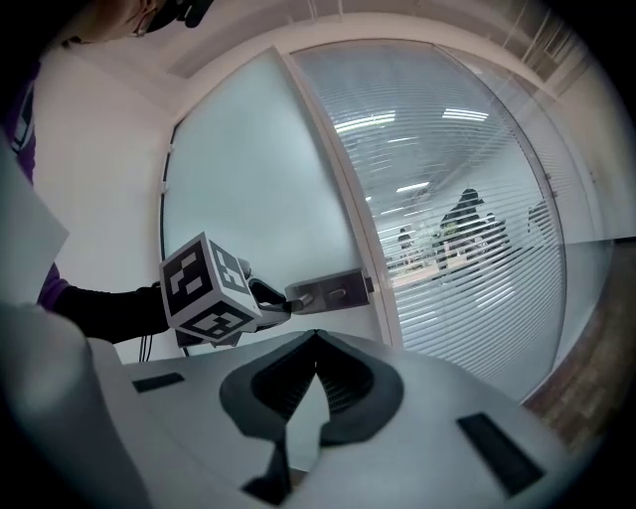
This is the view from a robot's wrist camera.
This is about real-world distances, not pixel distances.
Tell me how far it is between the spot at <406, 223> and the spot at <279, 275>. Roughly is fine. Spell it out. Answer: three hundred ninety-three millimetres
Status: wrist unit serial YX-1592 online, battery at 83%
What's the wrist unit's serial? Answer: YX-1592
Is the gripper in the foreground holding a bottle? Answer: No, there's no bottle in its jaws.
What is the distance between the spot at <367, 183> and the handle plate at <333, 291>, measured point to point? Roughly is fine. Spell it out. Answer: three hundred fourteen millimetres
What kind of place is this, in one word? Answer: Office
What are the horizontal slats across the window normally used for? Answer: Blocking light and giving privacy
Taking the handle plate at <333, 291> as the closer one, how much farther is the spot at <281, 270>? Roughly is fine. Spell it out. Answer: one hundred seventy-seven millimetres
